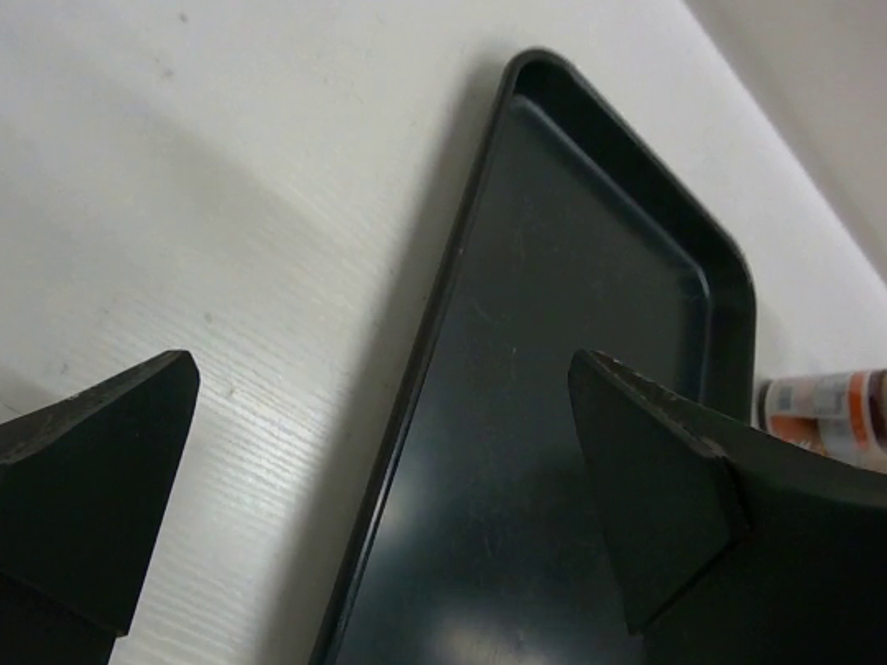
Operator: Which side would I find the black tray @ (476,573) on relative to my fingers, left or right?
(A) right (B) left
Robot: (A)
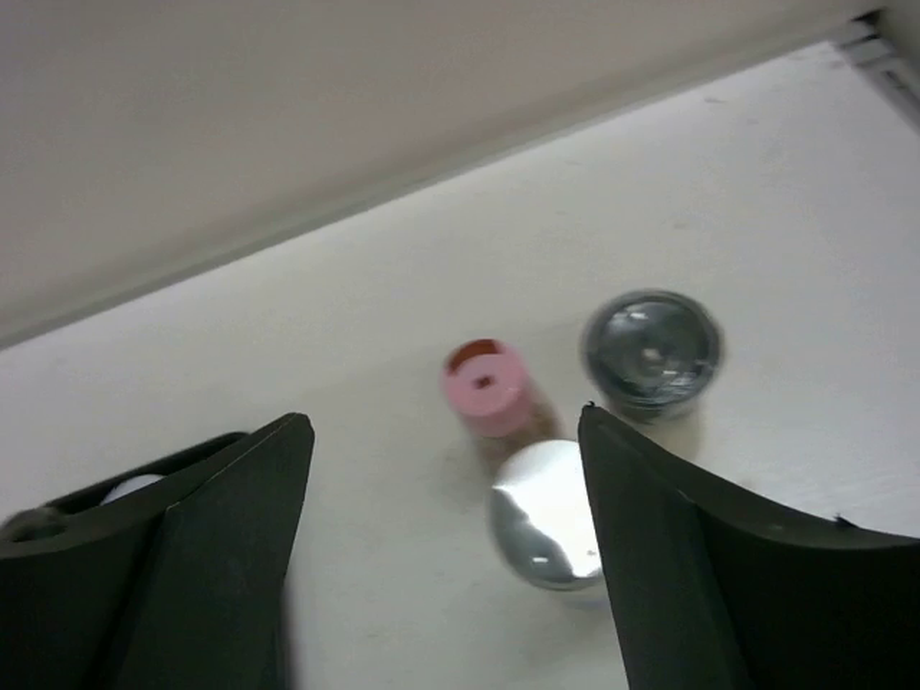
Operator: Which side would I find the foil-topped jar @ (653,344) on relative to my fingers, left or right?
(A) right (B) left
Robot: (A)
